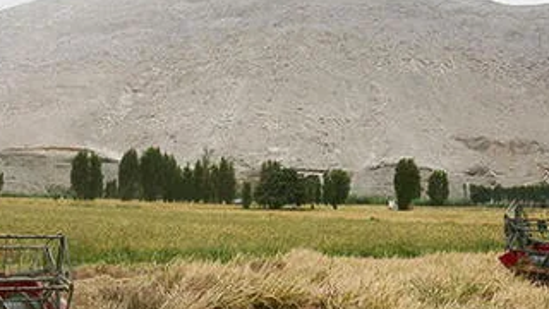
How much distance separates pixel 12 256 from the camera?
463 inches

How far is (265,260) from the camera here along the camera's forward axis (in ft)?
36.6

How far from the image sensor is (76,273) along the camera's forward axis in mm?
11598

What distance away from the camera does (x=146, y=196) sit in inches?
2583

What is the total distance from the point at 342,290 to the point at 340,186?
58.3 m

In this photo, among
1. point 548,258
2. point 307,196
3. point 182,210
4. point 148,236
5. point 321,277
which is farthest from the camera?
point 307,196

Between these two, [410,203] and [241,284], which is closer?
[241,284]

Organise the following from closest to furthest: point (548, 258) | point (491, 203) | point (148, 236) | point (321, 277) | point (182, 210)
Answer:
point (321, 277), point (548, 258), point (148, 236), point (182, 210), point (491, 203)

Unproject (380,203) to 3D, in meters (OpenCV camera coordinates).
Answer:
(11.53, 5.48, 74.09)

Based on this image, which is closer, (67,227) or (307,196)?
(67,227)

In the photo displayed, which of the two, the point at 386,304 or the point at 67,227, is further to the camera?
the point at 67,227

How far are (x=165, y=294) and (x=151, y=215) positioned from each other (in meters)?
22.8

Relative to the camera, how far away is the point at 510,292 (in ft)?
28.9

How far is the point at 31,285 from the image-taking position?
5.72 m

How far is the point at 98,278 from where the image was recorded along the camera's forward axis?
10.8 meters

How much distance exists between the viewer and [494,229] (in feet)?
94.2

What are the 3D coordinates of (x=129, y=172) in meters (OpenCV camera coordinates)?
(-14.54, 1.83, 65.59)

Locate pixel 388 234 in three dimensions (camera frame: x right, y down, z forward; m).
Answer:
(3.96, 2.81, 23.42)

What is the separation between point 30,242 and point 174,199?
50.4m

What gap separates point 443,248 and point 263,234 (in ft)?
18.1

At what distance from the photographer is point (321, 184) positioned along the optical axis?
72.4 m

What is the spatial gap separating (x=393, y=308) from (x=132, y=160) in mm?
60411

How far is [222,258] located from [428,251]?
7.38m
